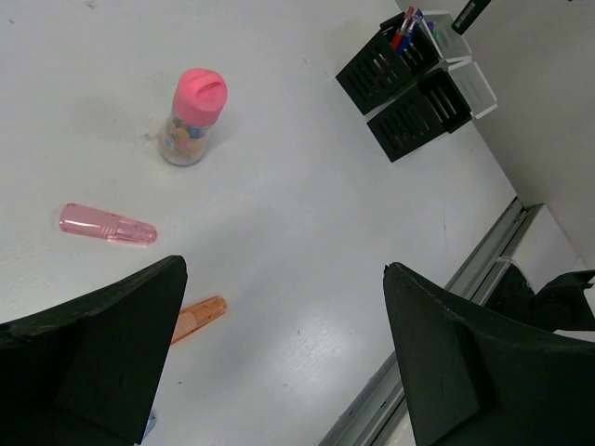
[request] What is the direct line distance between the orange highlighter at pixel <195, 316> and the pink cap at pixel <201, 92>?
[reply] 8.4 inches
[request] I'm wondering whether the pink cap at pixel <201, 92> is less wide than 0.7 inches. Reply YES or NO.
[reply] NO
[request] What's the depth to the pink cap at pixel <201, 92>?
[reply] 11.9 inches
